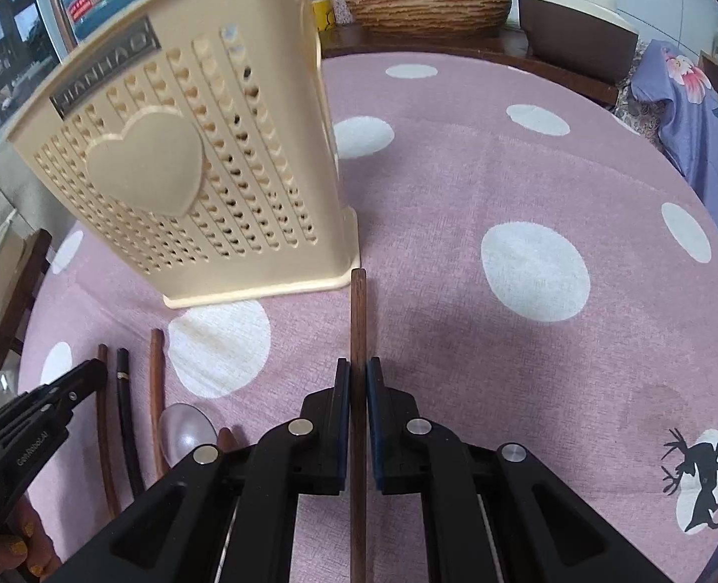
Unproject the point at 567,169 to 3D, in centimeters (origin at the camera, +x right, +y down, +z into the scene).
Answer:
(16.9, -9.9, 19.2)

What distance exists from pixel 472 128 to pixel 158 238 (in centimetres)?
25.4

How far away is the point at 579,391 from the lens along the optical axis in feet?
0.37

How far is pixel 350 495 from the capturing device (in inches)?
4.11

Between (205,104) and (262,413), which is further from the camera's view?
(262,413)

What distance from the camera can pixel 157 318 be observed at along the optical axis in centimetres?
17.2

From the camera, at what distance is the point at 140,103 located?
0.06 metres

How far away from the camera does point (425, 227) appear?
0.579 feet

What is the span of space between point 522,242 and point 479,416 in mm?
104

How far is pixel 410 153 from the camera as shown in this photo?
8.66 inches

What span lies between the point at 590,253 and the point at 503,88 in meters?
0.26

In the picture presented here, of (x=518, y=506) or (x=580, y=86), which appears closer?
(x=518, y=506)

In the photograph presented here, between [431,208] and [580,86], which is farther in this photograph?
[580,86]

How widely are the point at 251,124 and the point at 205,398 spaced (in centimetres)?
13.2

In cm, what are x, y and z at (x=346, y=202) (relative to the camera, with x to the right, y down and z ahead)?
(-0.8, -5.9, 19.9)

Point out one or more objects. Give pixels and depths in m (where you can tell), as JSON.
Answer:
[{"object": "woven basket", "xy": [426, 2]}, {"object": "brown chopstick", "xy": [358, 316], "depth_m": 0.142}, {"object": "beige perforated utensil holder", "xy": [181, 168], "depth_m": 0.090}]

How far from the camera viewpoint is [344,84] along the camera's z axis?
1.065 ft

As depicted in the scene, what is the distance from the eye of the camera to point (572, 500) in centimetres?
4.3
